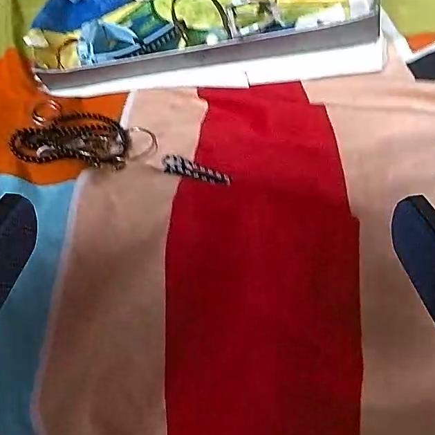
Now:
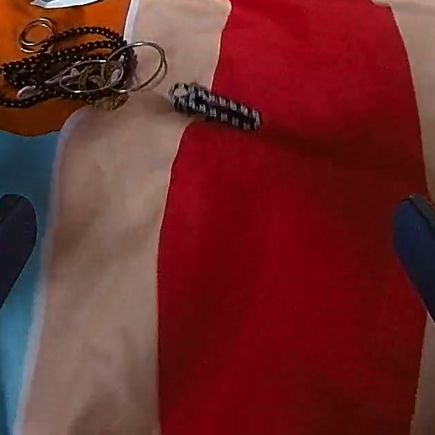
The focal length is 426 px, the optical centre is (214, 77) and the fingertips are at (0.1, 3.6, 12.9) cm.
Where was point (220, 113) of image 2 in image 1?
[200, 176]
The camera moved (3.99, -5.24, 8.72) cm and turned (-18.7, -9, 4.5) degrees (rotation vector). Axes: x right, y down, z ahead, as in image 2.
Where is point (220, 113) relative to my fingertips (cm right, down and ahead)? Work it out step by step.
Same point in image 1: (200, 176)
Lens distortion: small
Corrected for the turn = (200, 176) rotated by (18.7, 9, -4.5) degrees = (270, 33)
Shift in y = 33 - 113 = -80 px
Pixels from centre = 33 - 77 = -44 px
Depth = (focal length * move down - pixels from centre * move ahead) / shift = (426 * (-5.24) - (-44) * 8.72) / (-80) = (-2232.24 - (-383.68)) / (-80) = -1848.56 / (-80) = 23.1 cm
Right of the camera = (x - centre x) * depth / focal length = (220 - 214) * 23.1 / 426 = 0.3 cm
Down from the camera = (y - centre y) * depth / focal length = (113 - 77) * 23.1 / 426 = 2.0 cm
From the fingertips = (right, down, depth) - fingertips = (0.3, 2.0, 23.1) - (0.1, 3.6, 12.9) = (0.2, -1.6, 10.2) cm
Between the fingers? no
